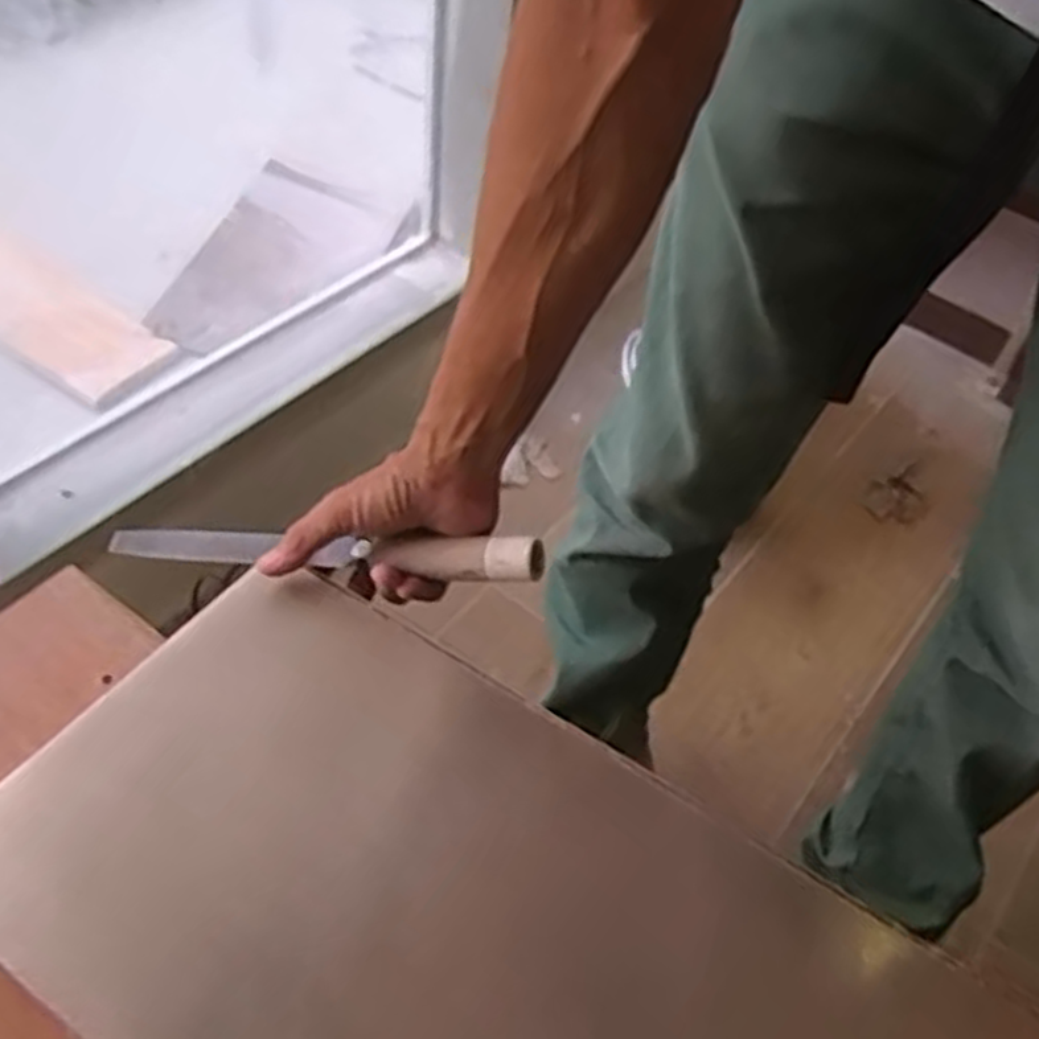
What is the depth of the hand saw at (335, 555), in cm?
60.5
